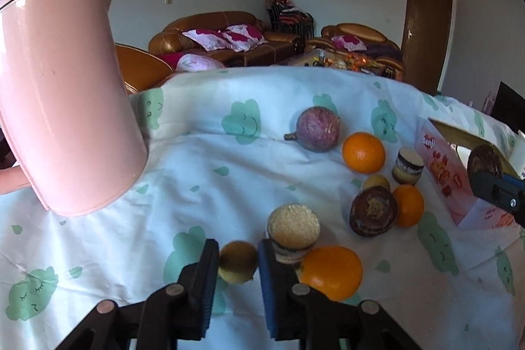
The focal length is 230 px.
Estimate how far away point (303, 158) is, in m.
0.229
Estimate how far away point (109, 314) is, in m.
0.060
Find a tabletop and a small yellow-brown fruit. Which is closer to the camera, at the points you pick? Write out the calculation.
Tabletop: pixel (95, 251), depth: about 15.5 cm
Small yellow-brown fruit: pixel (238, 261), depth: about 11.7 cm
Compare the depths: 11.7 < 15.5
Closer: small yellow-brown fruit
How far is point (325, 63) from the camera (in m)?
1.641
